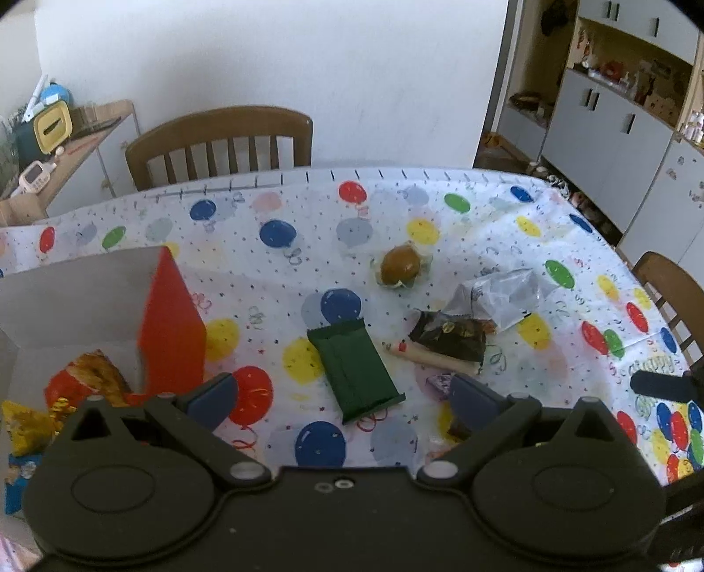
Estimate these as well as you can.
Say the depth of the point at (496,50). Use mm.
838 mm
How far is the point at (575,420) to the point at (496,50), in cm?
129.9 cm
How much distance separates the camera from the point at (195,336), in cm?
25.3 cm
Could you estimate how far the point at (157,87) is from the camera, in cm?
75.2 cm
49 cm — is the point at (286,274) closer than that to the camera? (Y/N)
Y
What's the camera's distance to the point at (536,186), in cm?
50.6 cm
